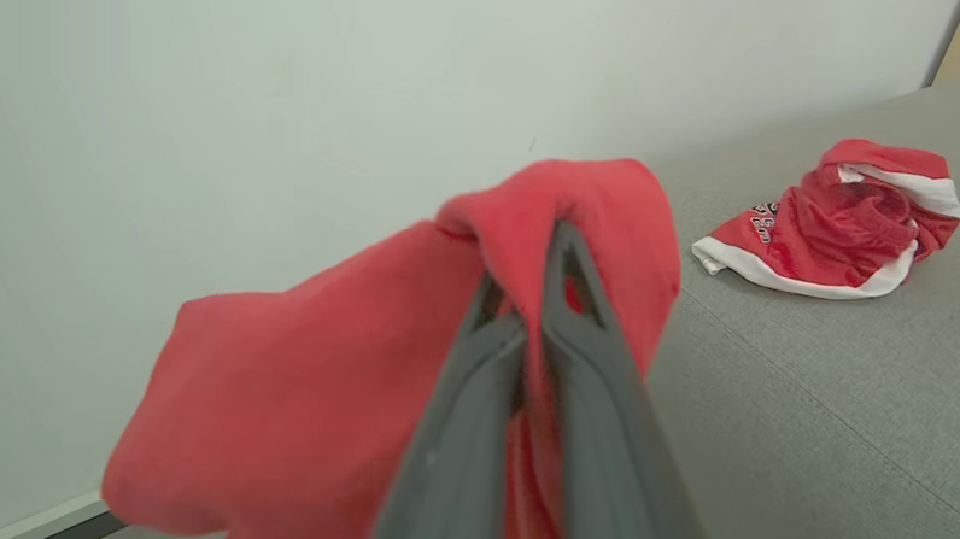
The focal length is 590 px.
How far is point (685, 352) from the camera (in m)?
0.559
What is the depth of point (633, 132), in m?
0.862
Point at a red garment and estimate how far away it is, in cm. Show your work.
Location: (830, 244)
Endpoints: (764, 286), (944, 161)
Apparent size = √((944 − 764)² + (286 − 161)²) = 219 px
Actual size ≈ 21.4 cm
Distance = focal length × actual size ÷ apparent size = 590 × 21.4 ÷ 219 = 57.7 cm
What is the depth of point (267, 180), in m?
0.564
